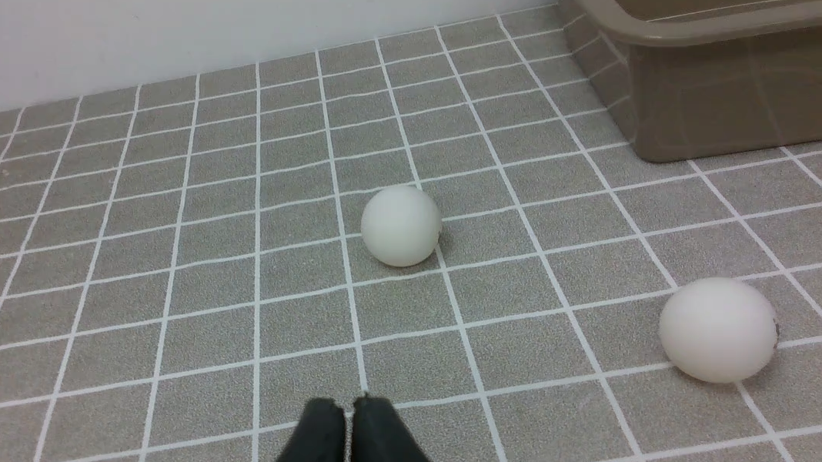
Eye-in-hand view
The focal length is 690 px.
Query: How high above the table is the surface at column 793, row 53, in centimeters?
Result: 6.7 centimetres
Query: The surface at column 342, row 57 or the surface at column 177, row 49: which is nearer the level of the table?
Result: The surface at column 342, row 57
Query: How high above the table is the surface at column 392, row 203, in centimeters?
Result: 3.5 centimetres
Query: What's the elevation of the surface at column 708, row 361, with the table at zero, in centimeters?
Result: 1.6 centimetres
